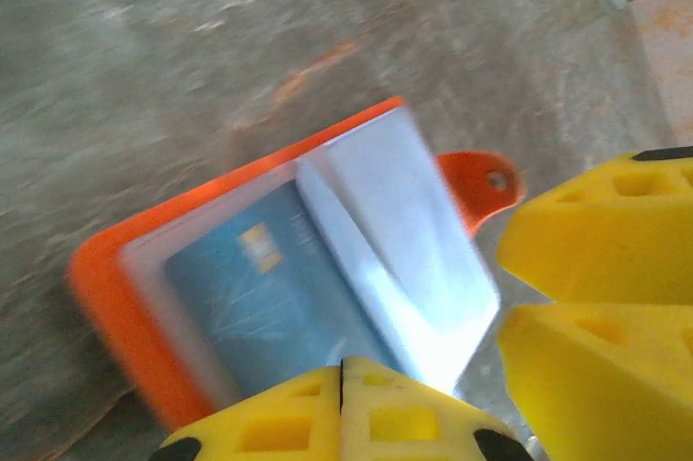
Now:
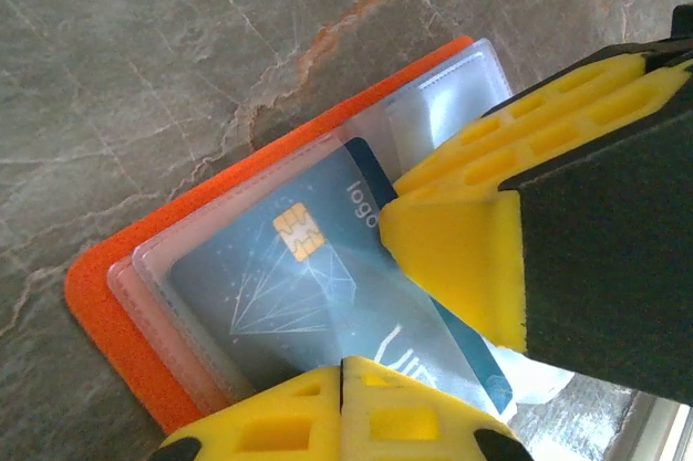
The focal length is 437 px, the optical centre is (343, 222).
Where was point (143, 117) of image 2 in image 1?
[146, 128]
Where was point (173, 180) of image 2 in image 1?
[165, 178]
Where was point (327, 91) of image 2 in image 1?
[294, 121]
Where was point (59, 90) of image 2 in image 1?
[85, 102]
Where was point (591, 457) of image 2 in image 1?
hidden
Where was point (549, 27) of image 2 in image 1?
[492, 84]
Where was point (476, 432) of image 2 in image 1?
on the gripper
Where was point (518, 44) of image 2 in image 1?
[463, 96]
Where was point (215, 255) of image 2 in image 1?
moved
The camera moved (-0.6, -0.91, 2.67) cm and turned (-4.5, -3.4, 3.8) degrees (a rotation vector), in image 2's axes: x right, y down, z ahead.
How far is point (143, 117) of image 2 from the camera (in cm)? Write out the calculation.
Match in image 1: (146, 128)
Lens distortion: small
With the camera's turn undone = (146, 128) rotated by (4.5, 3.4, -3.8) degrees = (166, 107)
Shift in x = 166 - 143 = 23 px
Pixels from centre = 166 - 343 = -177 px
Depth = (focal length * move right - pixels from centre * move ahead) / shift = (437 * (-0.6) - (-177) * 2.67) / 23 = (-262.2 - (-472.59)) / 23 = 210.39 / 23 = 9.1 cm
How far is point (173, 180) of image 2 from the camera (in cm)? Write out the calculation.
Match in image 1: (165, 178)
Lens distortion: small
With the camera's turn undone = (165, 178) rotated by (4.5, 3.4, -3.8) degrees = (189, 155)
Shift in y = 155 - 180 = -25 px
Pixels from centre = 155 - 222 = -67 px
Depth = (focal length * move down - pixels from centre * move ahead) / shift = (437 * (-0.91) - (-67) * 2.67) / (-25) = (-397.67 - (-178.89)) / (-25) = -218.78 / (-25) = 8.8 cm
